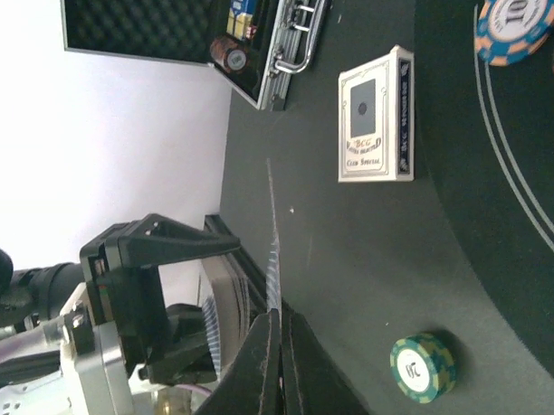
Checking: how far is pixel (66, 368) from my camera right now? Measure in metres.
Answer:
0.174 metres
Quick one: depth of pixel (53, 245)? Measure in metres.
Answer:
0.610 metres
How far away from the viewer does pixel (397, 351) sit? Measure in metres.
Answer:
0.245 metres
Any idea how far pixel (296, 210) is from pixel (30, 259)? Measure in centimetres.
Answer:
49.8 centimetres
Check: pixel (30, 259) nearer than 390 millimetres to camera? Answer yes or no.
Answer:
no
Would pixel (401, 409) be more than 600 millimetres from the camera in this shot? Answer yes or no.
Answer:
no
